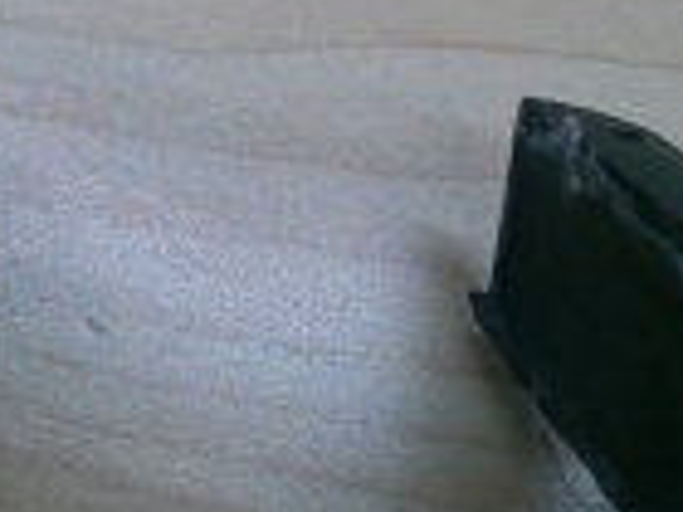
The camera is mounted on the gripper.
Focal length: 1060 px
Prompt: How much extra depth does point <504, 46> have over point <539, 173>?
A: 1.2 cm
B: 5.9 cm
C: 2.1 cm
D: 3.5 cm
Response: D

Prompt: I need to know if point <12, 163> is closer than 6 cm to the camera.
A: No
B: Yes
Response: A

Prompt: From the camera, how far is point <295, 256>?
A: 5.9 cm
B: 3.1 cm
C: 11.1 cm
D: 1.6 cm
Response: C

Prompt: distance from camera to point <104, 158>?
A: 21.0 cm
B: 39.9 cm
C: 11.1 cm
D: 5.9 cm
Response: C

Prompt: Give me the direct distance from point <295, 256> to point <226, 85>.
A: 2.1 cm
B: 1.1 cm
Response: A

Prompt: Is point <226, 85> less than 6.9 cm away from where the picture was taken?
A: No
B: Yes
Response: A

